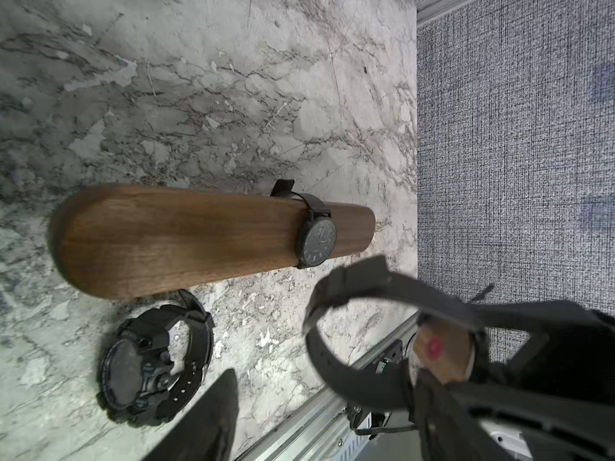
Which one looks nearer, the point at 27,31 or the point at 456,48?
the point at 27,31

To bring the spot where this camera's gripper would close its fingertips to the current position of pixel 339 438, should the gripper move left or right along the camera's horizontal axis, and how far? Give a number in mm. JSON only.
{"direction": "right", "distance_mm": 44}

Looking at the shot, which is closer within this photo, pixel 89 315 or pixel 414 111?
pixel 89 315

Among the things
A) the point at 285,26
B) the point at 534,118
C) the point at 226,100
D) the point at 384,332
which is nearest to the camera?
the point at 226,100

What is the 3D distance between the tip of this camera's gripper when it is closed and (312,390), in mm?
279

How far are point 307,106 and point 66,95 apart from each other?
22.4 cm

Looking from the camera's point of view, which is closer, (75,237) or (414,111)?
(75,237)

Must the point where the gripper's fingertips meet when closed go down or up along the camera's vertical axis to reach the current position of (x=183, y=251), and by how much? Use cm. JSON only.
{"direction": "up", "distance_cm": 4.2}

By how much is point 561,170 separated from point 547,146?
54 mm

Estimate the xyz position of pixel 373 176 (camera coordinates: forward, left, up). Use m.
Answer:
(0.449, -0.117, 0.089)

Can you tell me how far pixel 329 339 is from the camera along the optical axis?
359 millimetres

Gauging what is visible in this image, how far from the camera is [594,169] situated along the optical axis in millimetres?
472

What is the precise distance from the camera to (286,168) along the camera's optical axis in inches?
11.65

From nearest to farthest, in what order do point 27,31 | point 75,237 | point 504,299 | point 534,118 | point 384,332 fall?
point 75,237, point 27,31, point 384,332, point 534,118, point 504,299

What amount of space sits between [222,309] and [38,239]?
130 millimetres

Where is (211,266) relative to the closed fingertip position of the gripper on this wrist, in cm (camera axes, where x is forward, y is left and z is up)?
(5.1, 5.8, 3.3)

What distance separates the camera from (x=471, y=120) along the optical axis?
0.601 meters

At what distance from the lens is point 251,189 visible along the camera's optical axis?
26.1 centimetres

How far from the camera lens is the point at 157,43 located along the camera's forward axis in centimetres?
19.8

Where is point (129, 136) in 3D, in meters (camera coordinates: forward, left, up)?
(0.186, 0.122, 0.060)

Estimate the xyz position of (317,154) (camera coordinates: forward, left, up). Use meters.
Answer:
(0.336, -0.014, 0.092)

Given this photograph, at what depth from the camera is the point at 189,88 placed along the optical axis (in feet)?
0.707

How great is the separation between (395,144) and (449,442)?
0.520m

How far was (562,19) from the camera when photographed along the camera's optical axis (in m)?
0.492

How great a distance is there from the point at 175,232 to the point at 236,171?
0.132 m

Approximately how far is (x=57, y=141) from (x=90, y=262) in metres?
0.101

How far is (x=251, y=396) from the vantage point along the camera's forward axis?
0.262 meters
